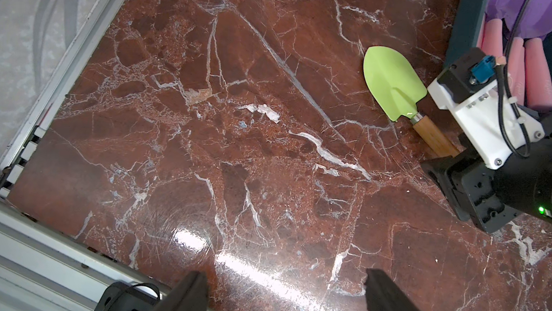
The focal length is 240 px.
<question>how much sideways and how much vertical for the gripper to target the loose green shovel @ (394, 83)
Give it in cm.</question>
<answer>15.3 centimeters right and 1.0 centimeters up, then it's aligned.</answer>
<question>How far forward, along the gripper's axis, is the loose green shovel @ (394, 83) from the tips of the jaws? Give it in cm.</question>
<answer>Something like 27.2 centimeters.</answer>
